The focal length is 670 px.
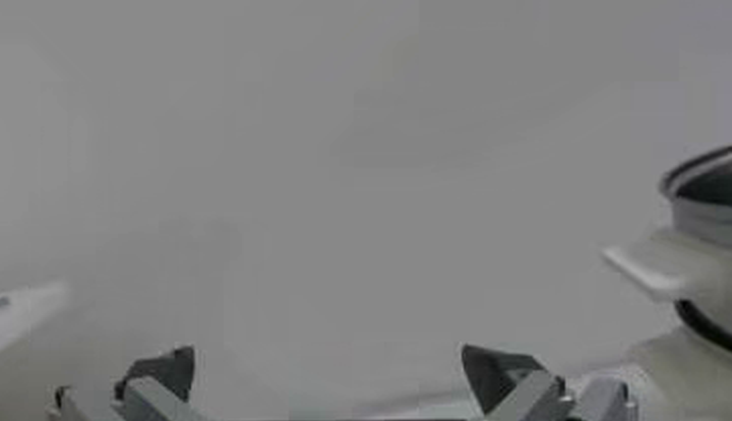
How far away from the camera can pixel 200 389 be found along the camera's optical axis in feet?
2.27

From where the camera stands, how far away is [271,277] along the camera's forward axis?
2.199 feet

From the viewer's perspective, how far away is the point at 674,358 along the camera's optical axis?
1.272ft

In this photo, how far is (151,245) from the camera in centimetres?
65.1

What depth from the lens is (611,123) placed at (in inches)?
26.24

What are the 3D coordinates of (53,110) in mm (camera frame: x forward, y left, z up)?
(614, 302, 96)

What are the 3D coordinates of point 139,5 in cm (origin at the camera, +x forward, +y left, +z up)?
(60.3, 21.3, 19.2)

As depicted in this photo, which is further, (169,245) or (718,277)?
(169,245)

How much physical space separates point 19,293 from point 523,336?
503 millimetres

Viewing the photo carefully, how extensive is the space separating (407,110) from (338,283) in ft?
0.60

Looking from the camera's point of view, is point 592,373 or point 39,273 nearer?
point 39,273

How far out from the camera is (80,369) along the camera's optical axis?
0.68 m

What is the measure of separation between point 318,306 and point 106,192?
240mm

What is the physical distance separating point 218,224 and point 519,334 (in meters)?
0.33

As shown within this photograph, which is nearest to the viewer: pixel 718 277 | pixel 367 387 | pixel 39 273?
pixel 718 277

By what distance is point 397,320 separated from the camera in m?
0.69

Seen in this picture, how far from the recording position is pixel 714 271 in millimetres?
337

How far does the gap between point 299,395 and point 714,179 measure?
0.44 metres

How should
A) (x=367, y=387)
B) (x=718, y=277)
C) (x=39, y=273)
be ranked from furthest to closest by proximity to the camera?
(x=367, y=387) → (x=39, y=273) → (x=718, y=277)

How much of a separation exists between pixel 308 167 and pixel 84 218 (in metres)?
0.23

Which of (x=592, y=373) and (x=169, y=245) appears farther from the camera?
(x=592, y=373)

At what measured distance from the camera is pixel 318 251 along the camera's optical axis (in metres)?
0.67

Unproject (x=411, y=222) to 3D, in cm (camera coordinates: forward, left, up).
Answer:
(67.1, -4.3, -1.2)
